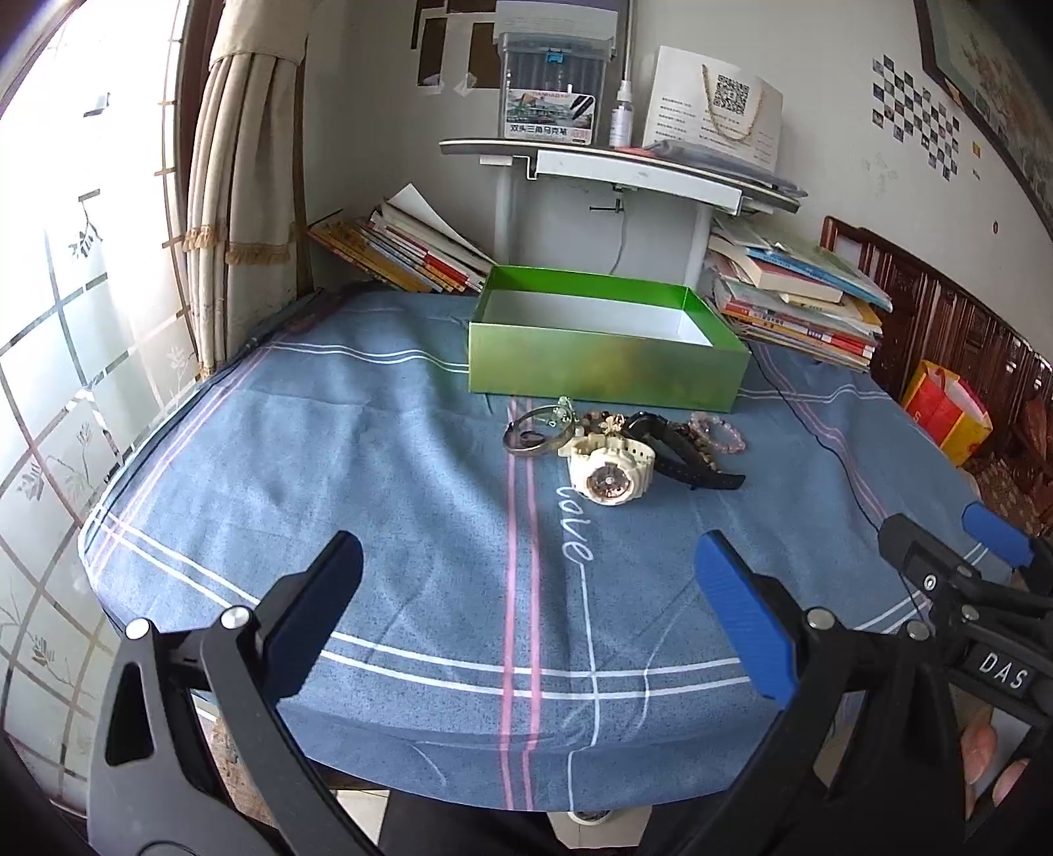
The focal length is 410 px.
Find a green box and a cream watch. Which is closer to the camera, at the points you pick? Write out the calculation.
Green box: pixel (550, 334), depth ≈ 34.7 cm
Cream watch: pixel (612, 471), depth ≈ 26.9 cm
Comparison: 26.9 < 34.7
Closer: cream watch
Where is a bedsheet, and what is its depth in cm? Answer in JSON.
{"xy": [528, 646], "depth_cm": 19.3}
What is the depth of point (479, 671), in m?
0.18
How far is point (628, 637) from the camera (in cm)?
19.8
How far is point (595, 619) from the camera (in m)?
0.21
